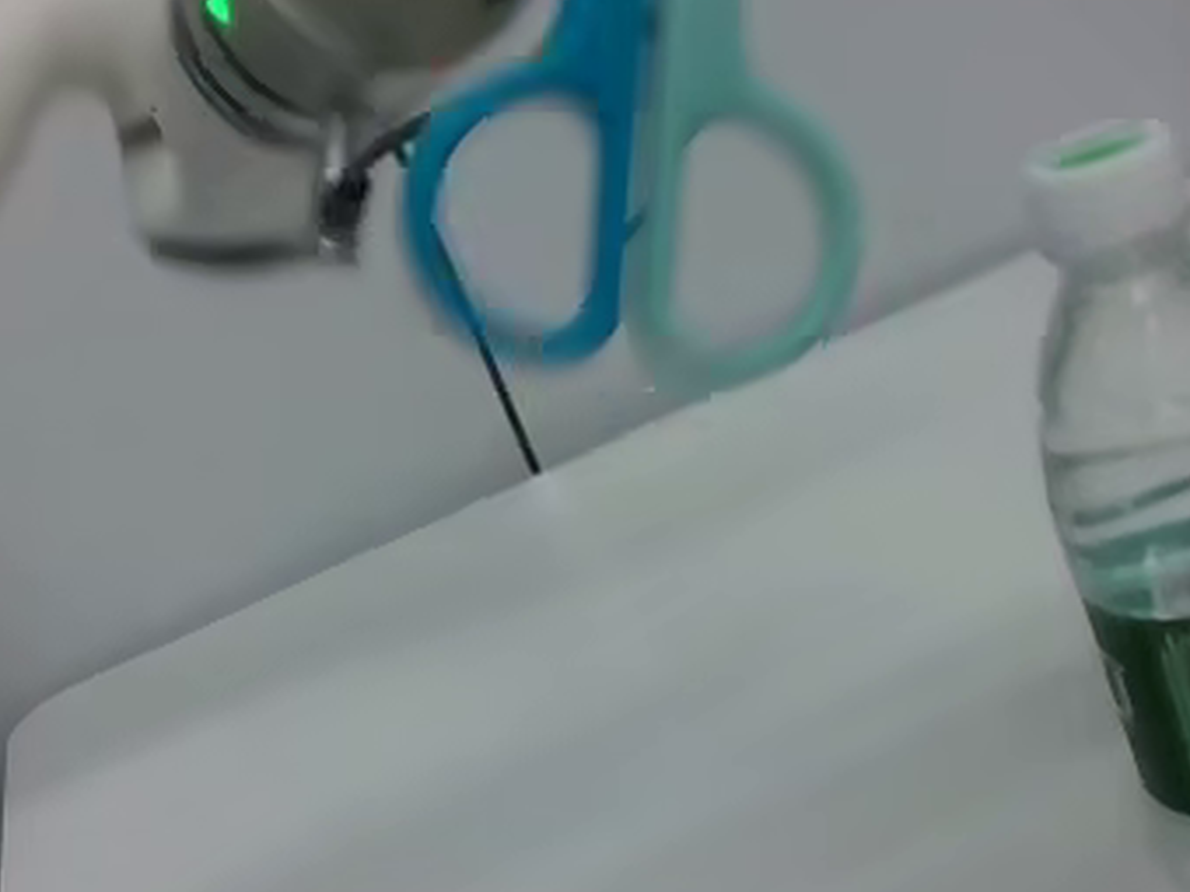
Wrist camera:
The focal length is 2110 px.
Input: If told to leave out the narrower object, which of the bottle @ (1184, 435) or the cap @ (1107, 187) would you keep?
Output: The bottle
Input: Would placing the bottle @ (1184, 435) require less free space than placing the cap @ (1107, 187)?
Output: No
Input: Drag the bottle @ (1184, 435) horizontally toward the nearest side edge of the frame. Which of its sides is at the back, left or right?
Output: Left
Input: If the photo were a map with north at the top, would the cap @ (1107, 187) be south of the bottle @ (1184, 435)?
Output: No
